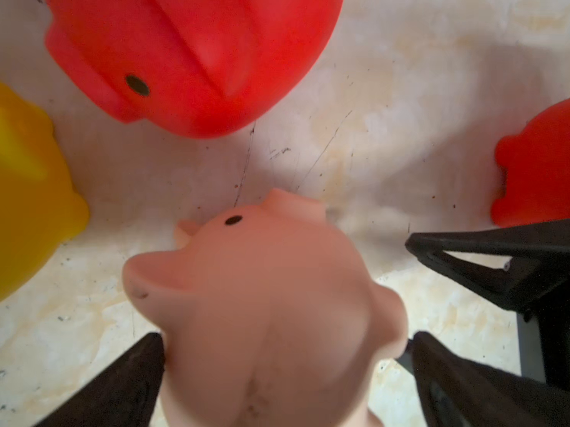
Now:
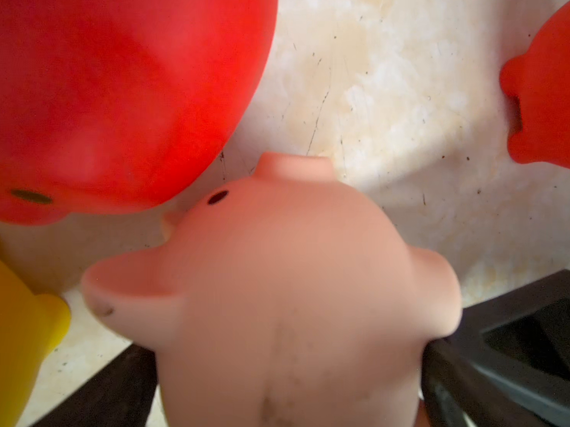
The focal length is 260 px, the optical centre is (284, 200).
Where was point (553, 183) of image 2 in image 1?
hidden
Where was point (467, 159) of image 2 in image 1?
[454, 206]
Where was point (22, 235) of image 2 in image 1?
[74, 138]
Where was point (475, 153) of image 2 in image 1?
[461, 203]
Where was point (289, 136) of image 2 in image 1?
[311, 134]
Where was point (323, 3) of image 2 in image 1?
[366, 40]
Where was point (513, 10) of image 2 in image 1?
[517, 97]
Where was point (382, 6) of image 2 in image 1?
[411, 58]
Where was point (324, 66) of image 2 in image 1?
[353, 89]
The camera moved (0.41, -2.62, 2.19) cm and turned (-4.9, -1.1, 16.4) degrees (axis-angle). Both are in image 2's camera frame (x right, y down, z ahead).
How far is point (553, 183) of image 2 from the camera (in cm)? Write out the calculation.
Same point in image 1: hidden, so can't triangulate
Depth by eye ~ 22.4 cm
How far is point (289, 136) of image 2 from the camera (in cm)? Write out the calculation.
Same point in image 1: (311, 134)
Lens distortion: small
Corrected for the turn = (311, 134) rotated by (4.9, 1.1, -16.4) degrees = (293, 104)
Parallax in y = 104 - 136 = -32 px
Pixels from centre = 104 - 200 = -96 px
Depth = (focal length * move down - pixels from centre * move ahead) / parallax = (260 * (-2.62) - (-96) * 2.19) / (-32) = (-681.2 - (-210.24)) / (-32) = -470.96 / (-32) = 14.7 cm
